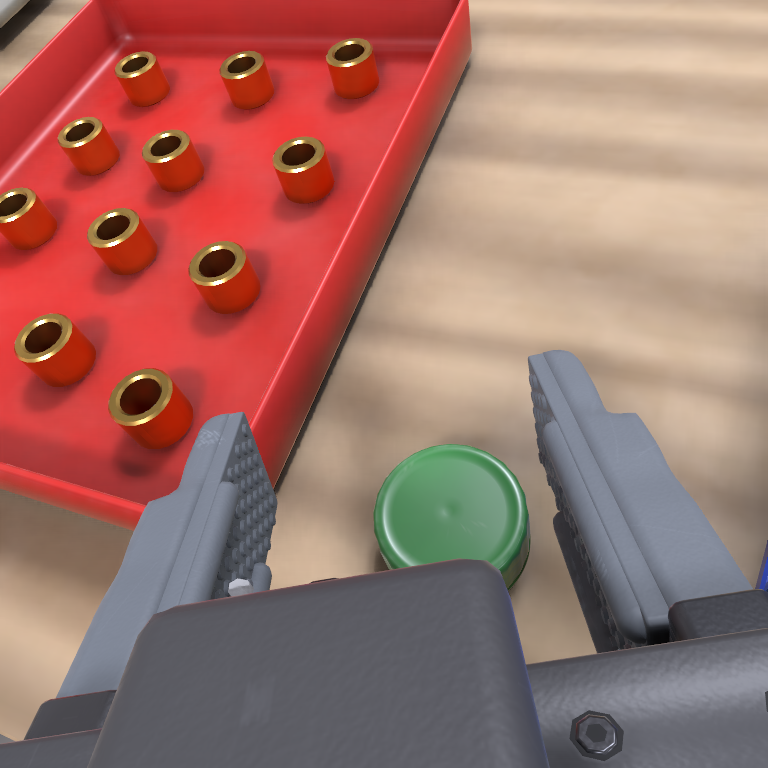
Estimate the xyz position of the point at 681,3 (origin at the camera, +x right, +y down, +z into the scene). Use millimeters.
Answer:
(158, -202, 354)

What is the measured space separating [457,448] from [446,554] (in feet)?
0.112

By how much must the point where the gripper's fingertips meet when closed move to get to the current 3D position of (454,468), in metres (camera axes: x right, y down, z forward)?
(0.019, 0.015, 0.048)

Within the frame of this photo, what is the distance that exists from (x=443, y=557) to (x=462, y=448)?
3.5 centimetres

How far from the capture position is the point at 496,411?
239 millimetres

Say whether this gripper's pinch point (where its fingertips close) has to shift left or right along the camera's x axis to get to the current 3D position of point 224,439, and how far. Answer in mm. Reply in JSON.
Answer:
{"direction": "left", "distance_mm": 37}

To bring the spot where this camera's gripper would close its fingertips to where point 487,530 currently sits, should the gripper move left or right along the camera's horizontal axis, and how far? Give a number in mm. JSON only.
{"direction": "right", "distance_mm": 27}

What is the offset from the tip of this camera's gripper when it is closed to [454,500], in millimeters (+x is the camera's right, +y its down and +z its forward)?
(19, 23, 42)

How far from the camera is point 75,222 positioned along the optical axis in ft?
1.115

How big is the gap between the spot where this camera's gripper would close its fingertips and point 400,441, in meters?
0.082

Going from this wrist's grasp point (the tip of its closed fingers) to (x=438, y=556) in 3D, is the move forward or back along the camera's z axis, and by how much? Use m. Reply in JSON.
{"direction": "forward", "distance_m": 0.034}

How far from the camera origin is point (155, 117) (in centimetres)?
38.0

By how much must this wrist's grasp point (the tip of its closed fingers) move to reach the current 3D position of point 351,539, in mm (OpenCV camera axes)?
(-13, 40, 65)

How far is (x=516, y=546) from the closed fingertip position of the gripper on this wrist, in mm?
58

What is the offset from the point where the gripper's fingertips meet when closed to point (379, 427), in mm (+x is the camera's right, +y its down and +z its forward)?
(-4, 4, 87)

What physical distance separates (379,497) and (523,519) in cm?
4.4

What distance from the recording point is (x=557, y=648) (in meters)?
0.193

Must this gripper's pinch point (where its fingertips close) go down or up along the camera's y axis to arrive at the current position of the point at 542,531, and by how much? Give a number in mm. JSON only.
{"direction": "down", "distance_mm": 35}

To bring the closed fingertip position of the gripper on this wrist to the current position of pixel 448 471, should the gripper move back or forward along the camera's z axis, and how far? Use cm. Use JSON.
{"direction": "forward", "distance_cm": 4.8}

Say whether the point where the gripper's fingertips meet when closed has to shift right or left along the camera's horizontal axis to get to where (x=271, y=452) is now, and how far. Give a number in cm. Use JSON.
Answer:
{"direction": "left", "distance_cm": 4.1}
